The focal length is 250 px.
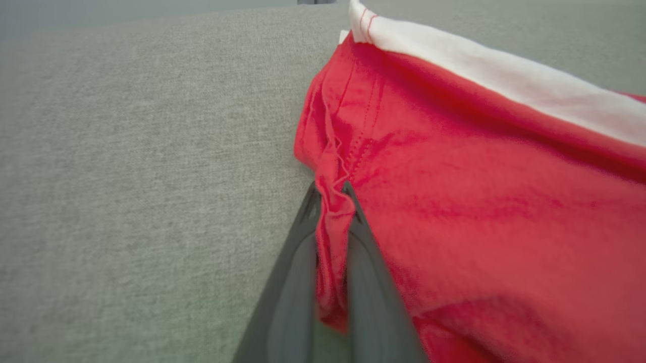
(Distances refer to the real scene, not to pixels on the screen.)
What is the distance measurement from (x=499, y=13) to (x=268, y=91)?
215 millimetres

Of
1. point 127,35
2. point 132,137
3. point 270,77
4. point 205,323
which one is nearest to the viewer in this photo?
point 205,323

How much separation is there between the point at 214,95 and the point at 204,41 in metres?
0.059

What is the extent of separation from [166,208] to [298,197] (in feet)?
0.169

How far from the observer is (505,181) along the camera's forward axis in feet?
0.330

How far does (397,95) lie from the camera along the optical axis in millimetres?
123

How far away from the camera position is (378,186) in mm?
98

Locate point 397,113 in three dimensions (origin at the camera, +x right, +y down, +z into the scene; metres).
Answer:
(0.036, -0.029, 0.118)

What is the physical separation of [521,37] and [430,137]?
0.145m

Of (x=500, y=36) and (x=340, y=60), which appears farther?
(x=500, y=36)

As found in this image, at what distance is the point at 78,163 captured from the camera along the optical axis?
0.105m

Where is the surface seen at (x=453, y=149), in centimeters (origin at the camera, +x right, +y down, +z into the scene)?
(5.8, -1.1, 10.9)

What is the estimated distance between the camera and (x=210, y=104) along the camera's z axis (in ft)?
0.411

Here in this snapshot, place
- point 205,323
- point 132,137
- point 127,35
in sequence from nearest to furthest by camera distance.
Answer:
point 205,323 → point 132,137 → point 127,35

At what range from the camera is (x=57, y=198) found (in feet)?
0.315

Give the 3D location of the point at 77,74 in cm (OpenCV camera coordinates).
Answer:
(-14.6, -5.9, 13.9)

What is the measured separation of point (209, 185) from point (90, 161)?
0.058 m

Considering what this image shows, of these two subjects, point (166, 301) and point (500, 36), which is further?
point (500, 36)

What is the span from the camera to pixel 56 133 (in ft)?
0.372

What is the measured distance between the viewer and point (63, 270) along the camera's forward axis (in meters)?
0.083

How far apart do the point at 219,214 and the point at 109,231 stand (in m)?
0.042

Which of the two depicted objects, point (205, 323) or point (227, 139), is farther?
point (227, 139)

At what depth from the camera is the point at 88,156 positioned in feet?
0.350
